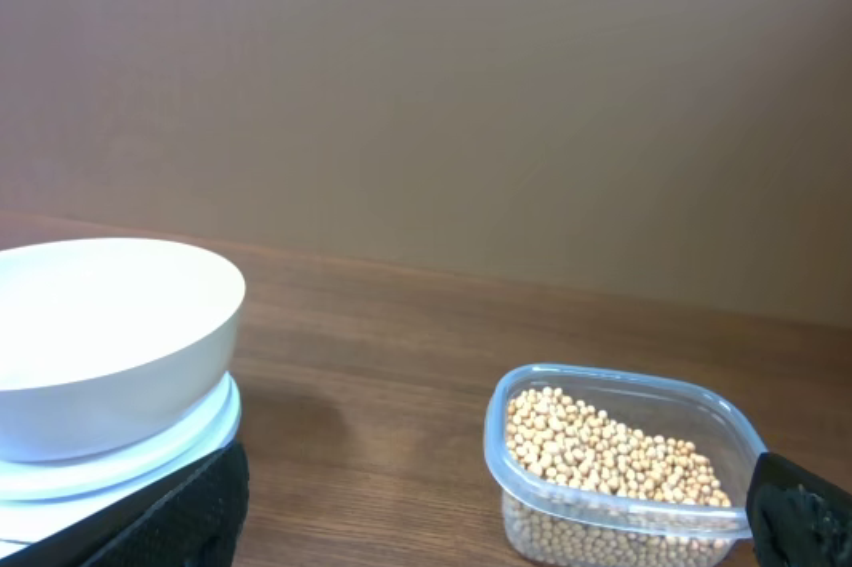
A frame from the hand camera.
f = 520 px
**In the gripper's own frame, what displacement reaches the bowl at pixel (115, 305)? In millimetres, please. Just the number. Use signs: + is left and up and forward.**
267, -88, 243

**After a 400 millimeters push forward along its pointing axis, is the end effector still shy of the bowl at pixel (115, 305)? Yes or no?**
no

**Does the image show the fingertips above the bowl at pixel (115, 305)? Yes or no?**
no

